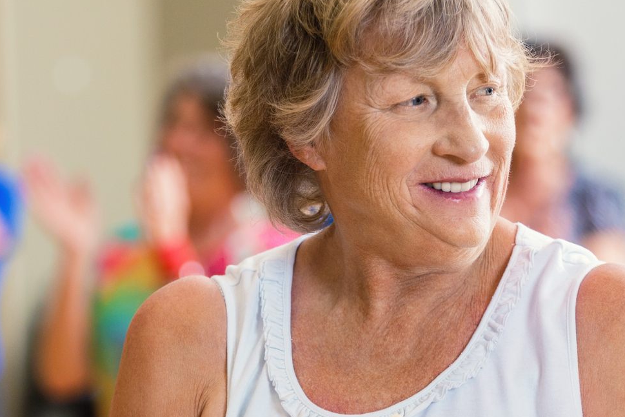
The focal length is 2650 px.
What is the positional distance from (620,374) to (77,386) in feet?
9.99

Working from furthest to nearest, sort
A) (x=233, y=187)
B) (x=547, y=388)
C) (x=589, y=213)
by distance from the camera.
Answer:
(x=589, y=213) → (x=233, y=187) → (x=547, y=388)

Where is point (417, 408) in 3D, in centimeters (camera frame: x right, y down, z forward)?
(11, 20, 272)

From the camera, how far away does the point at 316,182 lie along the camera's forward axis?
124 inches

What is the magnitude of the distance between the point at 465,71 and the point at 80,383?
2.97 metres

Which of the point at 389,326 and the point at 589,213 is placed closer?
the point at 389,326

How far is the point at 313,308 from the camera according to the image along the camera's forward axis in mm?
2993

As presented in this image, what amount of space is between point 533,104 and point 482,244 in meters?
2.97

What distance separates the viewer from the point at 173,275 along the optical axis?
4763 millimetres

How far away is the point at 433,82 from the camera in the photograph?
8.94 ft

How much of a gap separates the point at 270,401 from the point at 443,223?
0.87ft

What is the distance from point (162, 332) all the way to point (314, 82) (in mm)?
336

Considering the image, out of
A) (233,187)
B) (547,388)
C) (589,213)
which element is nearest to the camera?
(547,388)

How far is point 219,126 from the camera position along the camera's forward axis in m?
5.03

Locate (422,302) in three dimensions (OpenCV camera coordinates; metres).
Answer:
(0.12, 0.10, 2.91)

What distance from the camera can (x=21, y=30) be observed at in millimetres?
11170

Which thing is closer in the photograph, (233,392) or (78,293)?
(233,392)

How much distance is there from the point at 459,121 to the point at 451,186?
73 mm

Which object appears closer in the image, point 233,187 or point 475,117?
point 475,117

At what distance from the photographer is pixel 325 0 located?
8.98 ft

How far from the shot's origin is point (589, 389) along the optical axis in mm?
2649

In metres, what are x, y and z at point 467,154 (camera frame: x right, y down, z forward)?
(0.16, -0.06, 2.72)

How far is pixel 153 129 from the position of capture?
37.1 ft
